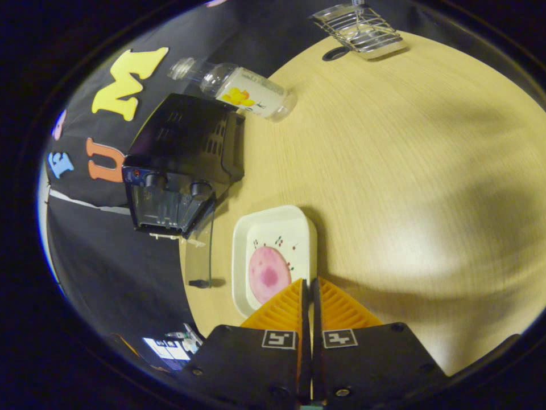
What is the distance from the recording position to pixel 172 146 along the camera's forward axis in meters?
0.242

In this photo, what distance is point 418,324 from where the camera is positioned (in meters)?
0.071

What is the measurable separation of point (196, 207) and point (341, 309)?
0.368m

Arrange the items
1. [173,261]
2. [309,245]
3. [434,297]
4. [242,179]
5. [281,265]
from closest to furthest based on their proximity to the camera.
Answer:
[434,297] → [309,245] → [281,265] → [242,179] → [173,261]

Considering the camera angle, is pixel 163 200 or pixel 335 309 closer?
pixel 335 309

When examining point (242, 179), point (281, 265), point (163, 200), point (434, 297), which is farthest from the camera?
point (163, 200)

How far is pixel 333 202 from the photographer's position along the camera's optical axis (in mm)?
156

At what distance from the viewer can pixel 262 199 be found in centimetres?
25.3

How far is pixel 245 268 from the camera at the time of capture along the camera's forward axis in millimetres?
233

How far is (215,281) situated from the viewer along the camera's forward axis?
0.381 metres

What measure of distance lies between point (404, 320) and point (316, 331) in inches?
2.98

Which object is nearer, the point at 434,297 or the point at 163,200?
the point at 434,297

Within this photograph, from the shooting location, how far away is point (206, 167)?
0.884 ft

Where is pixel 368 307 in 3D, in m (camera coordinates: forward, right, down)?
(0.108, 0.071, 0.092)

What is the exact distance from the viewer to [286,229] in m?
0.188

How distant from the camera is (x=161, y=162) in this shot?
22.2 centimetres

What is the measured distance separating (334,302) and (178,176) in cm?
26.2

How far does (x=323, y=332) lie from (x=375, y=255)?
81 millimetres

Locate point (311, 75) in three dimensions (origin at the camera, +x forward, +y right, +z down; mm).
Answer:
(218, 47, -235)

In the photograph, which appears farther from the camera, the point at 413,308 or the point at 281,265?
the point at 281,265

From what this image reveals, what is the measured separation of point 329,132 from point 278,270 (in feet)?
0.558

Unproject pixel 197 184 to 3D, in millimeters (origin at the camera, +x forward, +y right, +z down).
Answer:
(271, -120, -36)

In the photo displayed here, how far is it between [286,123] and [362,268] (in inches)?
9.06
